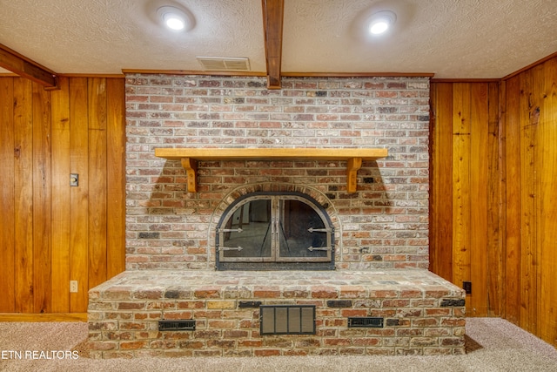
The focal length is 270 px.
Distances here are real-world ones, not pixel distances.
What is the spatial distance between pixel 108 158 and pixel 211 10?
1.52 m

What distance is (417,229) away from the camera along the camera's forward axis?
86.1 inches

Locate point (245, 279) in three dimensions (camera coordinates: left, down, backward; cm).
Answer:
(23, 66, -194)

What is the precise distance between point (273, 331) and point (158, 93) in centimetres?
194

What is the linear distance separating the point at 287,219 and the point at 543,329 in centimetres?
200

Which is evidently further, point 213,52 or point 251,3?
point 213,52

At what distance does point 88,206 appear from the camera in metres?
2.25

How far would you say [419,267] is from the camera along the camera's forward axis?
2.18 metres

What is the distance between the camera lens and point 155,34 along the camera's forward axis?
5.37ft

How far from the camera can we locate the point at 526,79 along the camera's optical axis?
2.11m

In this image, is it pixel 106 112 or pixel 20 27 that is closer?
pixel 20 27

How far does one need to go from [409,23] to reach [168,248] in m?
2.21

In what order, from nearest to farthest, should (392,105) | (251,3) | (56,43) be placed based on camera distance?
(251,3) → (56,43) → (392,105)

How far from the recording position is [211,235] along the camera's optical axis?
7.13ft

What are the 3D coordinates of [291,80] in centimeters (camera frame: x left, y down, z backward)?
(-11, -84, -219)

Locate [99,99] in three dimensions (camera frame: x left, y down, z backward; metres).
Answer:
(1.47, -0.71, -2.25)

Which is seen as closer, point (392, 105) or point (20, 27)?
point (20, 27)

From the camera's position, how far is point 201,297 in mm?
1753

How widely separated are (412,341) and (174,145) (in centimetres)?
219

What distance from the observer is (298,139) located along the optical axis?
2.18 meters

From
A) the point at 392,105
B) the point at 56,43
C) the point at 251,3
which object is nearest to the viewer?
the point at 251,3

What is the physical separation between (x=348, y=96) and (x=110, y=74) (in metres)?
1.93

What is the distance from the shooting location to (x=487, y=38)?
1677 mm
